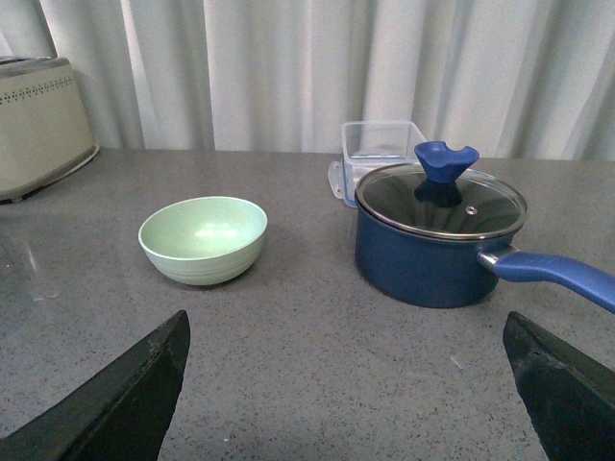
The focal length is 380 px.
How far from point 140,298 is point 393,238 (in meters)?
0.26

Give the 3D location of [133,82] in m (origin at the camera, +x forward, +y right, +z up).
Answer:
(0.740, -0.341, 0.298)

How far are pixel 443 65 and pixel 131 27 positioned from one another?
561 millimetres

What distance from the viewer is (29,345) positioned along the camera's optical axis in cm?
33.7

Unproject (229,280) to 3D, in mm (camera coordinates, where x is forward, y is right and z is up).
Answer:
(416, -86, -50)

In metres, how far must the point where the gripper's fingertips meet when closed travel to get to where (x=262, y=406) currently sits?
0.22

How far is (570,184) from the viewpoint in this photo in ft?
2.12

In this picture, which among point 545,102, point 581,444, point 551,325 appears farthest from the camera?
point 545,102

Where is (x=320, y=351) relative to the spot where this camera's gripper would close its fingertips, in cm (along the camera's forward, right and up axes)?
(23.1, 0.3, -7.9)

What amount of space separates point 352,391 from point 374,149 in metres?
0.54

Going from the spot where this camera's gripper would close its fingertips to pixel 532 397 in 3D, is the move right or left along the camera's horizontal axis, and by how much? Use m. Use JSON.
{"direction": "right", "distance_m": 0.045}

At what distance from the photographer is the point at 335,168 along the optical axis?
2.229 feet

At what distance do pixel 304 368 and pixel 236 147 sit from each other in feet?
1.89

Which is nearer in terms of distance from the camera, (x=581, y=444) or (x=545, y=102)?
(x=581, y=444)

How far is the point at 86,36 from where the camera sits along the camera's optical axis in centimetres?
69.2

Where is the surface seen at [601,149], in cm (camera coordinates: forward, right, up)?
(75.6, 58.5, 17.1)

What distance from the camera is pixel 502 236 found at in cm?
33.0

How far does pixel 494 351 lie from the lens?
0.33 meters

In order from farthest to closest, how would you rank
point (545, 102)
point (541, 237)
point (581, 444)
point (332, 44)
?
point (545, 102)
point (332, 44)
point (541, 237)
point (581, 444)

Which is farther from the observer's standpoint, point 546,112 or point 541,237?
point 546,112

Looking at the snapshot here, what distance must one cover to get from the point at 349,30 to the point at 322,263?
1.454 ft

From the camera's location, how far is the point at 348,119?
29.40 inches

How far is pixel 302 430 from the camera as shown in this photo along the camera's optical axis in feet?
0.88

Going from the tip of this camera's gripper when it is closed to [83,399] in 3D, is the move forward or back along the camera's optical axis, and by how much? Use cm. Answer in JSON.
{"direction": "back", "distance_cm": 3.3}

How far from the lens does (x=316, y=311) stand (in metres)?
0.37

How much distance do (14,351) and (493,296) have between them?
45.4cm
